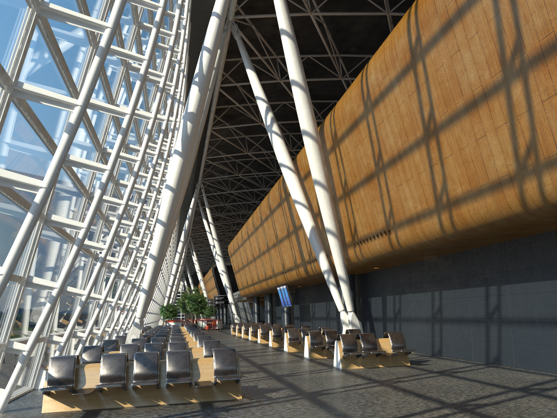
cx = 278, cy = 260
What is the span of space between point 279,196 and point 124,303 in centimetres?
925

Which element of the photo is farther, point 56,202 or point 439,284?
point 439,284

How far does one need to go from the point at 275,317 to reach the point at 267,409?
1224 inches

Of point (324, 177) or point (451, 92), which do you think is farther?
point (324, 177)

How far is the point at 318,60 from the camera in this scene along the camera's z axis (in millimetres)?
30952

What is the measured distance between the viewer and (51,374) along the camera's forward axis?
310 inches

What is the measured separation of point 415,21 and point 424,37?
466mm

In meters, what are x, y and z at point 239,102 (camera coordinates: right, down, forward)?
(-2.92, -11.75, 35.46)

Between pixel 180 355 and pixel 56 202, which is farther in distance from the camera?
pixel 56 202

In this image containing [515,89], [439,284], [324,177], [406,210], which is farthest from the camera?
[324,177]

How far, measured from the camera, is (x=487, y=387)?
8.80 metres

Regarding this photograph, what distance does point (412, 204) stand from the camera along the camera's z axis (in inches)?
478

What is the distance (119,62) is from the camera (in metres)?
11.2

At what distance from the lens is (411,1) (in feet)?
84.4

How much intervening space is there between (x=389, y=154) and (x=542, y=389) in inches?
267

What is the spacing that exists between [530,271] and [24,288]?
1042cm

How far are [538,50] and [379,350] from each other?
25.4 feet

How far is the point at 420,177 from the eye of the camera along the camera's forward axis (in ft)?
37.6

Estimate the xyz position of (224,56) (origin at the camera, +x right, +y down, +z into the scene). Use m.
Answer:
(-2.72, -10.40, 24.37)

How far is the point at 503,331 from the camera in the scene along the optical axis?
11.8 m

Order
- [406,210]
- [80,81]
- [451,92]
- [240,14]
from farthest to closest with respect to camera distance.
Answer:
[240,14] → [406,210] → [451,92] → [80,81]

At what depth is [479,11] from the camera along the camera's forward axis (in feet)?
27.6

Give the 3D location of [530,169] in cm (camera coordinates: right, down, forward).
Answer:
(432, -157, 822)
